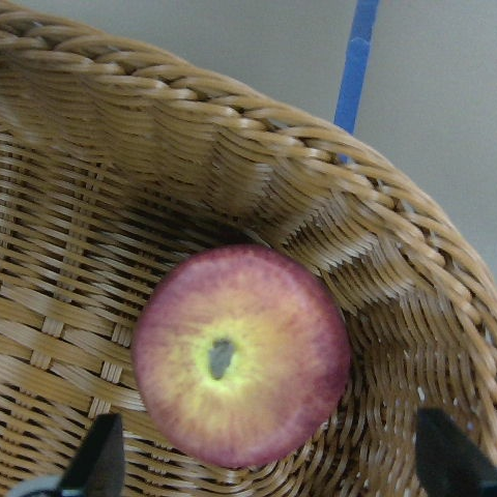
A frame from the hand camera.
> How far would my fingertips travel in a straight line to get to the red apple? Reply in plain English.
My estimate: 2.3 centimeters.
